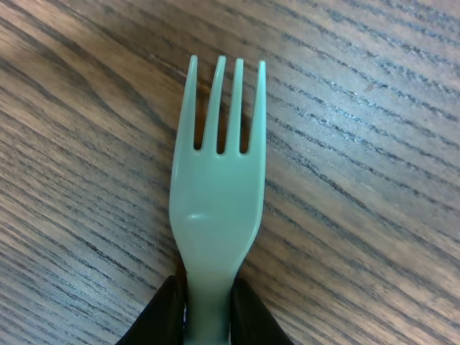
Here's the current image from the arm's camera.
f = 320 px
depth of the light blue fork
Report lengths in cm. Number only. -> 8.7
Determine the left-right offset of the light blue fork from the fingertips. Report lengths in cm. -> 0.3 to the right
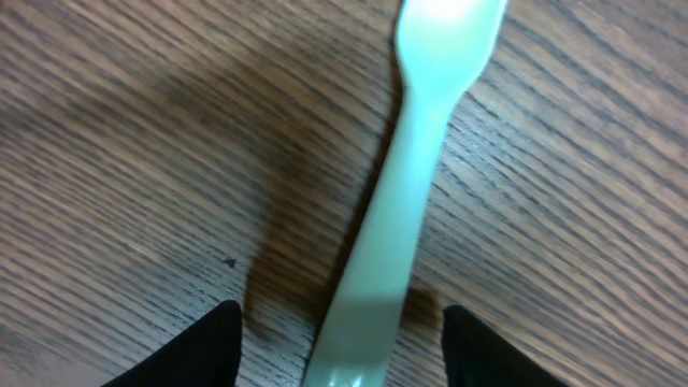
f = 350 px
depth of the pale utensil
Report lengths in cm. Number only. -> 9.2
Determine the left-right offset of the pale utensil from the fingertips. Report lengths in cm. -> 2.8 to the right
